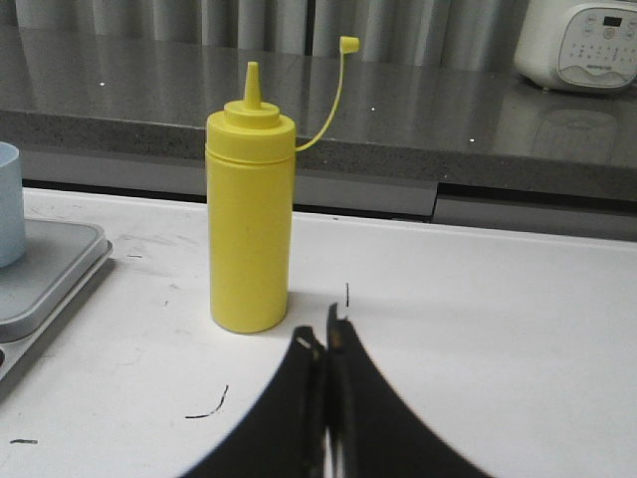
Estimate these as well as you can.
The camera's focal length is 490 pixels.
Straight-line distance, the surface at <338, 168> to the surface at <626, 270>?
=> Roughly 32.9 centimetres.
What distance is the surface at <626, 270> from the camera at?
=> Close to 53.1 centimetres.
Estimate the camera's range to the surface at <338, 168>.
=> I'd say 56.6 centimetres.
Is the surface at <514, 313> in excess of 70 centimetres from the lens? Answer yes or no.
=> no
